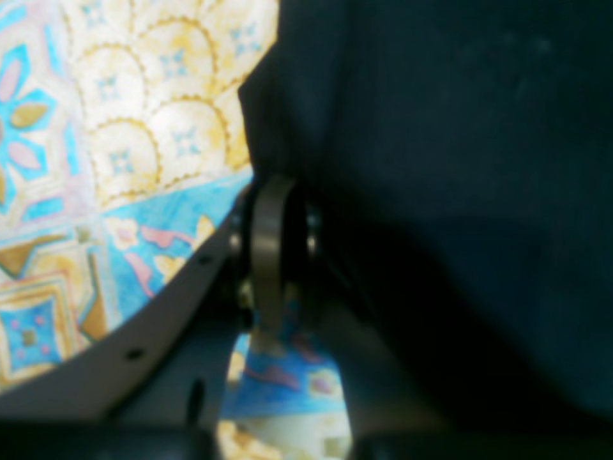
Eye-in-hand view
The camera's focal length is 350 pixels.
i need the depth for the surface at [603, 226]
In millimeters, please. Just the number.
Answer: 107
Taking depth into account, what's the distance between the surface at [514, 115] and the surface at [603, 226] (millimeters)? Just the number.
Answer: 41
Between the surface at [53, 226] and the surface at [517, 168], which is nearer the lens?
Answer: surface at [517, 168]
Can you tell how far the surface at [30, 119] is from the camera (millimeters)? Just the number.
Answer: 127
Kindly provide the distance between the surface at [103, 77] and the surface at [517, 168]. In millimeters, please. Just the number.
Answer: 142
Is the surface at [46, 57] less than 50 mm from the camera? Reply YES or NO.
Answer: NO
The surface at [53, 226] and the surface at [46, 57]: distance (millimeters)? Just the number.
Answer: 63
Distance of the surface at [514, 115] from the lens (millimeters)? Just the number.
Answer: 107
